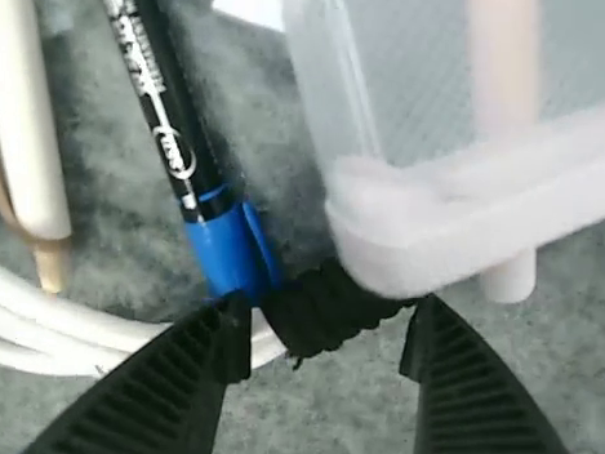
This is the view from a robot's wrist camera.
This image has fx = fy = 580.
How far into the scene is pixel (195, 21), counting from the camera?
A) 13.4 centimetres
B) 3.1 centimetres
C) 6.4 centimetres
A) 13.4 centimetres
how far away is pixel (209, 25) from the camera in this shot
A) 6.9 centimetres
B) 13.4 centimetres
B) 13.4 centimetres
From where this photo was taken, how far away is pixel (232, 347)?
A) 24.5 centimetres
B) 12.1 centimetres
B) 12.1 centimetres
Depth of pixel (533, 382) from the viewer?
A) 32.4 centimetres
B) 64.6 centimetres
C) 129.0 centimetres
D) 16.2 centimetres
D) 16.2 centimetres
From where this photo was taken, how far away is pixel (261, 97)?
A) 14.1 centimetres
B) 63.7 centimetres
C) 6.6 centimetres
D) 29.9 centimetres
A) 14.1 centimetres
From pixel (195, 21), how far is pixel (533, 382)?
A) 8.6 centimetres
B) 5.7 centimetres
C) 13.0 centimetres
C) 13.0 centimetres
